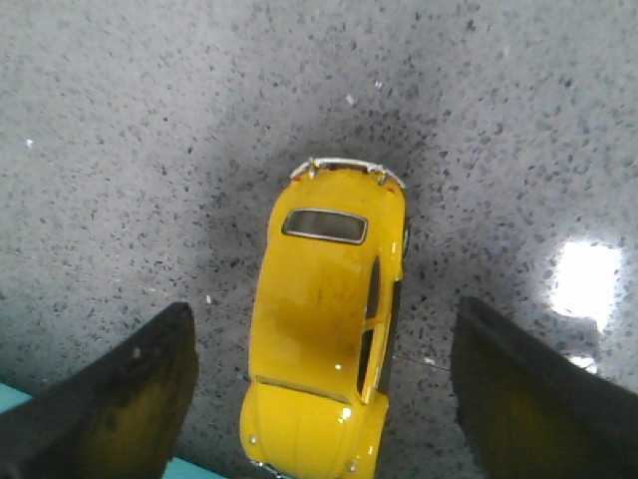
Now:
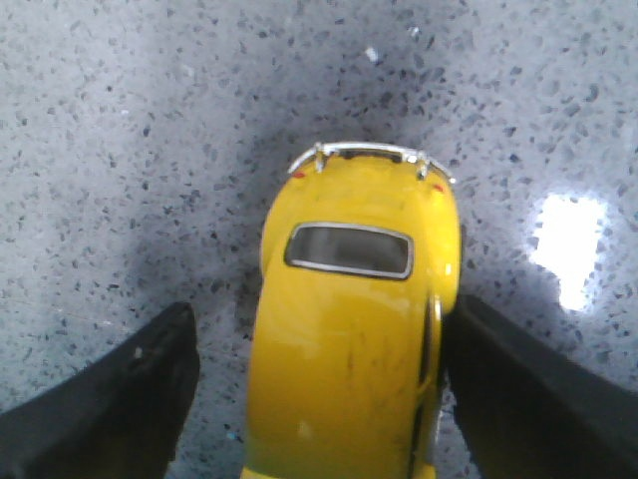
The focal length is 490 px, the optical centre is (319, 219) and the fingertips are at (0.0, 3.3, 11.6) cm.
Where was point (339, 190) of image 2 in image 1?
[322, 188]
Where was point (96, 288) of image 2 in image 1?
[145, 264]
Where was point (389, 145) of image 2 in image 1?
[359, 160]
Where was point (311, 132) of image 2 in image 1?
[306, 152]
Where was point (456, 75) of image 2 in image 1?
[407, 115]
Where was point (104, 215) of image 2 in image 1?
[155, 209]
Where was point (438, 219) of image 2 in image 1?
[389, 210]
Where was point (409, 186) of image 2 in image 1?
[370, 188]
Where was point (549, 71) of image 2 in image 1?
[470, 113]
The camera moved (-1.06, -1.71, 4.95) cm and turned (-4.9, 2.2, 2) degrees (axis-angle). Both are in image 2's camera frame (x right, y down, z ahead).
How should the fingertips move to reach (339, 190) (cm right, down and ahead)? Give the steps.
In image 1: (322, 188)
Lens distortion: small
With the camera's turn undone = (322, 188) rotated by (4.9, -2.2, -2) degrees = (301, 146)
Parallax in y = 146 - 190 = -44 px
Pixels from centre = 146 - 219 = -73 px
Depth = (focal length * move down - pixels from centre * move ahead) / parallax = (490 * (-1.71) - (-73) * 4.95) / (-44) = (-837.9 - (-361.35)) / (-44) = -476.55 / (-44) = 10.8 cm
Right of the camera = (x - centre x) * depth / focal length = (339 - 319) * 10.8 / 490 = 0.4 cm
Down from the camera = (y - centre y) * depth / focal length = (190 - 219) * 10.8 / 490 = -0.6 cm
From the fingertips = (right, down, depth) - fingertips = (0.4, -0.6, 10.8) - (0.0, 3.3, 11.6) = (0.4, -3.9, -0.8) cm
Between the fingers? no
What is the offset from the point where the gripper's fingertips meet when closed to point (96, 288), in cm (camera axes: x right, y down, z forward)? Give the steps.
In image 1: (145, 264)
Lens distortion: small
With the camera's turn undone = (145, 264) rotated by (4.9, -2.2, -2) degrees = (125, 229)
Parallax in y = 229 - 288 = -59 px
Pixels from centre = 229 - 219 = 10 px
Depth = (focal length * move down - pixels from centre * move ahead) / parallax = (490 * (-1.71) - 10 * 4.95) / (-59) = (-837.9 - 49.5) / (-59) = -887.4 / (-59) = 15.0 cm
Right of the camera = (x - centre x) * depth / focal length = (96 - 319) * 15.0 / 490 = -6.8 cm
Down from the camera = (y - centre y) * depth / focal length = (288 - 219) * 15.0 / 490 = 2.1 cm
From the fingertips = (right, down, depth) - fingertips = (-6.8, 2.1, 15.0) - (0.0, 3.3, 11.6) = (-6.8, -1.2, 3.4) cm
Between the fingers? no
